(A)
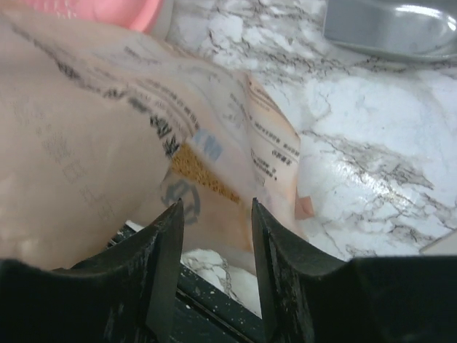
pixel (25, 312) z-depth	37 mm
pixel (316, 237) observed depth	296 mm
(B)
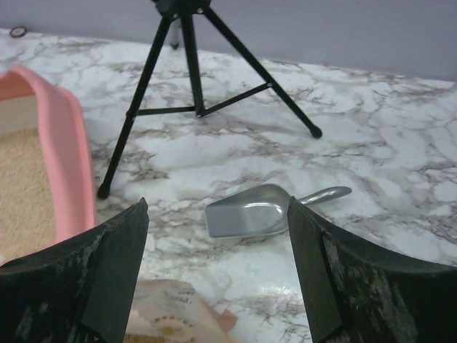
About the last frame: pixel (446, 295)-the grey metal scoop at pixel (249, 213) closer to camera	Pixel (446, 295)
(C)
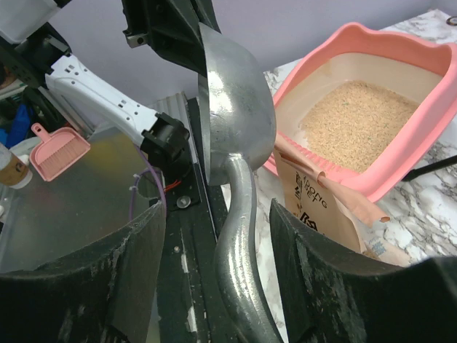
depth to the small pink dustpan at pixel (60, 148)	787 mm
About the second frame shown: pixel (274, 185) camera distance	449 mm
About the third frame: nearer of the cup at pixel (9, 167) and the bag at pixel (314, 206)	The bag
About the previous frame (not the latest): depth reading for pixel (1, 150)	510 mm
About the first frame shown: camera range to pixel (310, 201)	298 mm
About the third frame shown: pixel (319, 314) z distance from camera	67 mm
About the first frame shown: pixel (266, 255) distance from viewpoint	82 mm
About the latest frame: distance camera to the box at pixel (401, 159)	425 mm
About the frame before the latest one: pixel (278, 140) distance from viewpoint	537 mm
